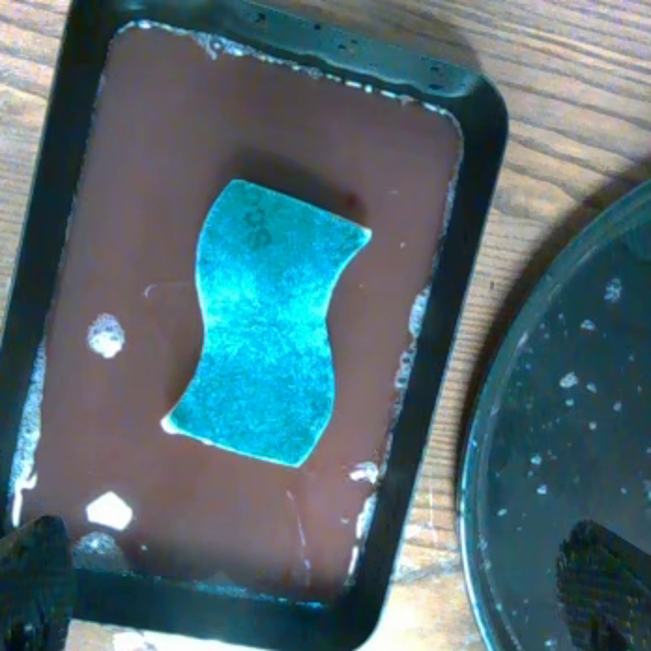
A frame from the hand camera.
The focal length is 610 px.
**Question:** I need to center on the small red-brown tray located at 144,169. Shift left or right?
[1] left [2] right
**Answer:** [1]

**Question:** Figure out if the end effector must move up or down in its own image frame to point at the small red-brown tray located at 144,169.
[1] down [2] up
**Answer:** [2]

